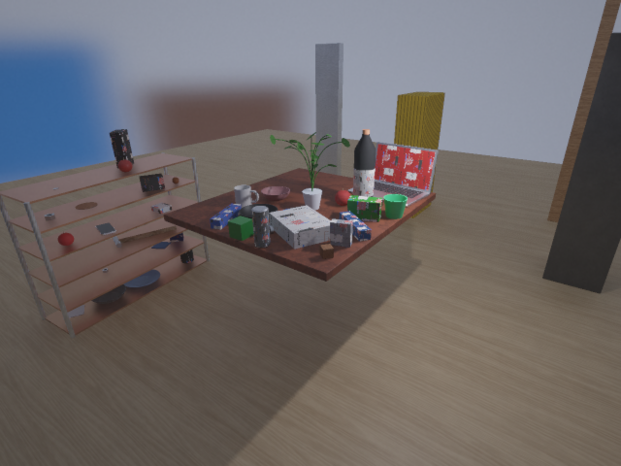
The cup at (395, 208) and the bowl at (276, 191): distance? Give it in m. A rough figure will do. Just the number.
0.6
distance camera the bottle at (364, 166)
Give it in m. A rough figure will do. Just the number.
1.5
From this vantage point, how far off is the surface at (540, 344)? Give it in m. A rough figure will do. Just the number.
1.7
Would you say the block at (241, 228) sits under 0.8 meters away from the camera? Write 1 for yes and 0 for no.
0
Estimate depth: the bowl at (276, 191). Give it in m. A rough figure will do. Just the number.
1.7
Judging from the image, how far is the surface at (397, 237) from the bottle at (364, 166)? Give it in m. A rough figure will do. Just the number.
1.3
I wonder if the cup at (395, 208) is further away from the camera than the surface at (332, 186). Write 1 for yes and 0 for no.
0
